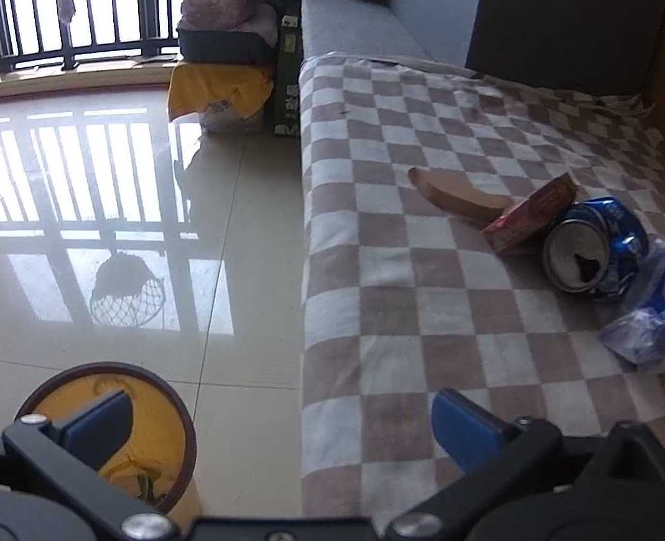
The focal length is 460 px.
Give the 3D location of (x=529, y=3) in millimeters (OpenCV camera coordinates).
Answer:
(299, -391, 557)

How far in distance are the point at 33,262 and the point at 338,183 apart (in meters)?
1.022

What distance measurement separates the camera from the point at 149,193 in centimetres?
130.7

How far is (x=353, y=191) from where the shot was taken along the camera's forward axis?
0.382 metres

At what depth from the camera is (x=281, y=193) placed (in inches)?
53.73

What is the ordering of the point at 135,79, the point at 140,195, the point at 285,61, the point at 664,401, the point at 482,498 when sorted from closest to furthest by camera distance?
1. the point at 482,498
2. the point at 664,401
3. the point at 140,195
4. the point at 285,61
5. the point at 135,79

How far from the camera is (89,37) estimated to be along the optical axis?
180.5 cm

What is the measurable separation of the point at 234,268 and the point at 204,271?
0.245 feet

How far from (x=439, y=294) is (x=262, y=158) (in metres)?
1.295

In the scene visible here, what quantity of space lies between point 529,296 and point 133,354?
0.806 metres

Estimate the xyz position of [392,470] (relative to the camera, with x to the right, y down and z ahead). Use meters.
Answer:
(0.031, 0.098, 0.212)

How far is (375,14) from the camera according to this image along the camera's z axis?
1.031 metres

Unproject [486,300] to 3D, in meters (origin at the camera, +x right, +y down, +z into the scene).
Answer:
(0.107, 0.020, 0.308)

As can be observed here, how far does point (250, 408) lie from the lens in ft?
2.713

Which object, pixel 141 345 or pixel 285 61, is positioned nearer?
pixel 141 345

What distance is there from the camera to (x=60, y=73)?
182.9 cm

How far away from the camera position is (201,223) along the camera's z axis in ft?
4.002

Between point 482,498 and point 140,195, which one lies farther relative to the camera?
point 140,195

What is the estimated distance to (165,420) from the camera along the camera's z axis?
59.1cm

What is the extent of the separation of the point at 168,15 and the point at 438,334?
2120 mm

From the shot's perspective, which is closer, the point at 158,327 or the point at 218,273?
the point at 158,327

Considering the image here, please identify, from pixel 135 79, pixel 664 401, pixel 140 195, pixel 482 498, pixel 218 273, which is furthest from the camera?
pixel 135 79

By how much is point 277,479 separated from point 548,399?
23.30 inches
